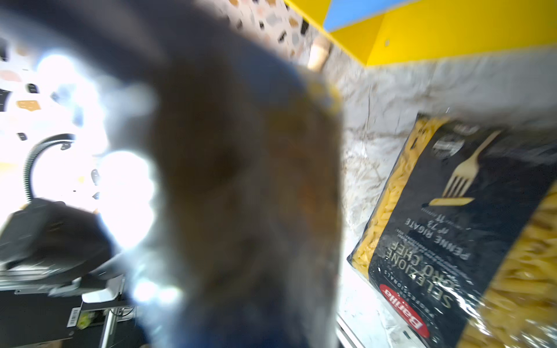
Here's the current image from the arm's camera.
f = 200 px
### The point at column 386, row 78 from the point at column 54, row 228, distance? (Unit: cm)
51.5

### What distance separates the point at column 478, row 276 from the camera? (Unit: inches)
7.1

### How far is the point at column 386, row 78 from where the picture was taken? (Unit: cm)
37.9

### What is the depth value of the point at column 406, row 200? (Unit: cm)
25.3

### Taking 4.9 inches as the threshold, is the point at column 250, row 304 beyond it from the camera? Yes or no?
no

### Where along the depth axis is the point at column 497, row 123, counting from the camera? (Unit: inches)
9.5

